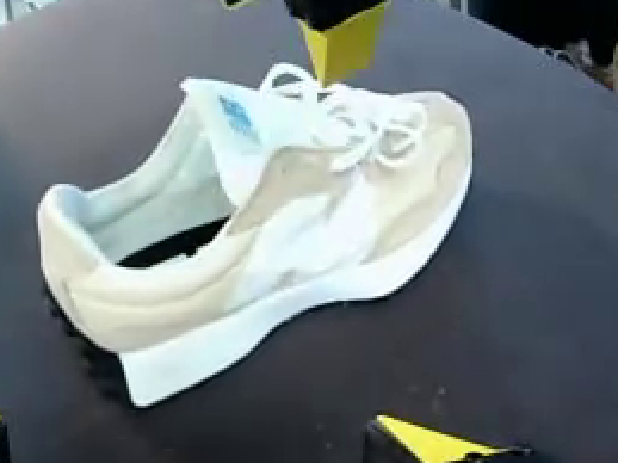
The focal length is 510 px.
The estimated depth of the shoe at column 266, row 211 from the camera is 22.7 centimeters.
Seen from the camera, the point at column 22, row 383 lies at a depth of 27.1 centimeters.
The point at column 316, row 211 lies at roughly 24.5 centimeters from the camera.
The estimated distance from the point at column 433, row 96 to the shoe at column 266, row 211 is 16.9 centimeters.
